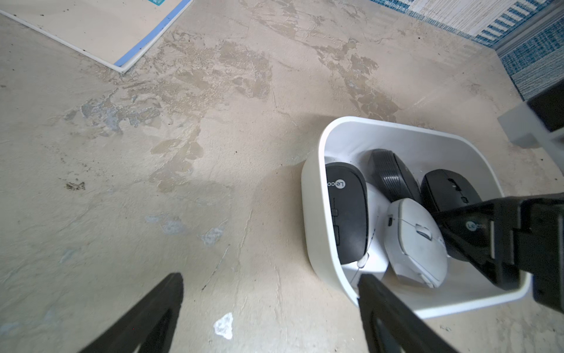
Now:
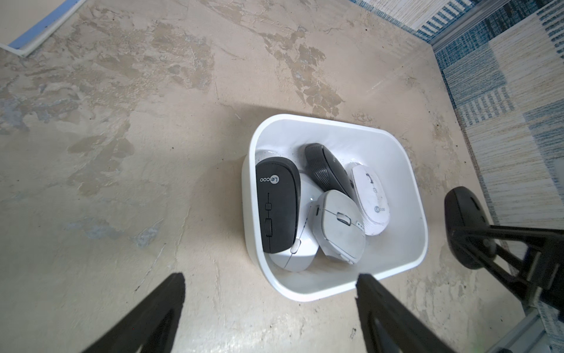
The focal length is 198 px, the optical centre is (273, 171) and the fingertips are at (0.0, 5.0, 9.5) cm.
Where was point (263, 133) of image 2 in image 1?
[330, 134]
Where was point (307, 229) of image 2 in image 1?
[375, 242]
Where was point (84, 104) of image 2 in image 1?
[165, 112]
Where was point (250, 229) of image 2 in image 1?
[320, 233]
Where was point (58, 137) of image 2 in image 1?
[144, 139]
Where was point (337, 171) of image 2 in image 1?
[408, 179]
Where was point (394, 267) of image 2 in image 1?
[479, 299]
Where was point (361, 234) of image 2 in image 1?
[443, 253]
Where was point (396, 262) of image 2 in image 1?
[481, 293]
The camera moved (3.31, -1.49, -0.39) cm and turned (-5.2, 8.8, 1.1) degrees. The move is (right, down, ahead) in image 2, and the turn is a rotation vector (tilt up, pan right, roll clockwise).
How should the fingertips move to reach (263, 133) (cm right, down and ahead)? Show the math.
In image 1: (330, 134)
Lens distortion: small
Without the rotation = (330, 134) rotated by (5.2, -8.8, -1.1) degrees = (298, 116)
Shift in x = 298 - 263 = 35 px
Pixels from centre = 298 - 273 = 25 px
Depth = (focal length * move right - pixels from centre * move ahead) / shift = (198 * 3.31 - 25 * (-0.39)) / 35 = (655.38 - (-9.75)) / 35 = 665.13 / 35 = 19.0 cm
Right of the camera: about -1.0 cm
Down from the camera: about -3.5 cm
From the fingertips = (right, down, depth) - fingertips = (-1.0, -3.5, 19.0) - (0.0, 5.0, 9.5) = (-1.0, -8.5, 9.5) cm
Is that point where the fingertips would close? no
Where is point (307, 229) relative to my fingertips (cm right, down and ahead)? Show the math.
In image 1: (375, 242)
Lens distortion: small
Without the rotation = (375, 242) rotated by (5.2, -8.8, -1.1) degrees = (338, 217)
Shift in x = 338 - 307 = 31 px
Pixels from centre = 338 - 273 = 65 px
Depth = (focal length * move right - pixels from centre * move ahead) / shift = (198 * 3.31 - 65 * (-0.39)) / 31 = (655.38 - (-25.35)) / 31 = 680.73 / 31 = 22.0 cm
Right of the camera: about 3.8 cm
Down from the camera: about 6.0 cm
From the fingertips = (right, down, depth) - fingertips = (3.8, 6.0, 22.0) - (0.0, 5.0, 9.5) = (3.8, 1.0, 12.5) cm
Is that point where the fingertips would close? no
